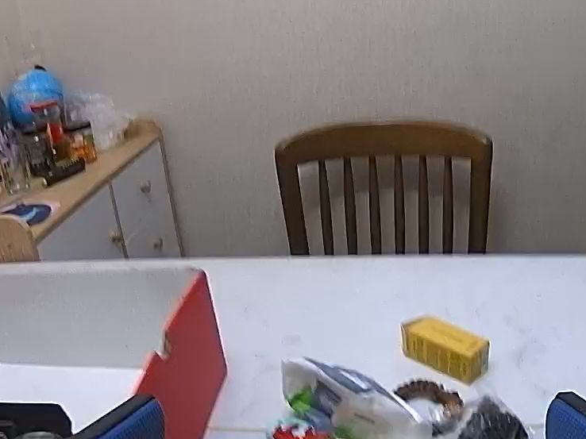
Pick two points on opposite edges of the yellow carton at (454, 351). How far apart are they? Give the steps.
Physical span ≈ 8.2 cm
Edges: (401, 329), (486, 365)
Span in the image = √((486 - 401)² + (365 - 329)²) = 92 px
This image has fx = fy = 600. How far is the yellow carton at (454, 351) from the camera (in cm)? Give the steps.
Depth = focal length · physical span / span in the image = 600 · 8.2 / 92 = 53.5 cm
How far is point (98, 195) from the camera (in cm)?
101.3
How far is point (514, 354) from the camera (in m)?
0.533
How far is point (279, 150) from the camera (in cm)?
119.8
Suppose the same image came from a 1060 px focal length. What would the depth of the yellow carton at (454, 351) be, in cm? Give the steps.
Depth = focal length · physical span / span in the image = 1060 · 8.2 / 92 = 94.5 cm
